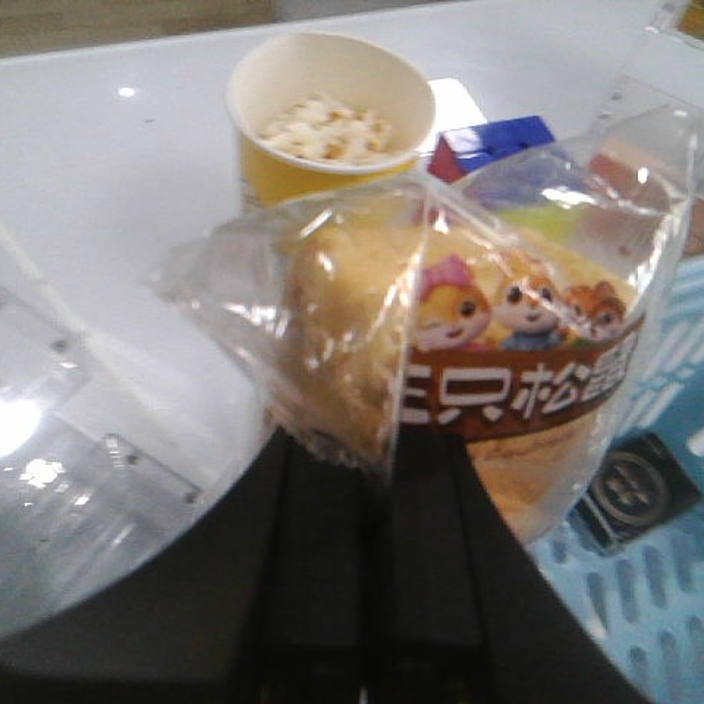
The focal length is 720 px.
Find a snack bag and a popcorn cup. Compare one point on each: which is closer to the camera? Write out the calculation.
Snack bag: at (389, 304), depth ≈ 10.7 cm
Popcorn cup: at (295, 66), depth ≈ 42.8 cm
Depths: 10.7 < 42.8
Closer to the camera: snack bag
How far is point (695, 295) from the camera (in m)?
0.361
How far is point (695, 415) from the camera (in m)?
0.468
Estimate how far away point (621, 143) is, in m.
0.161
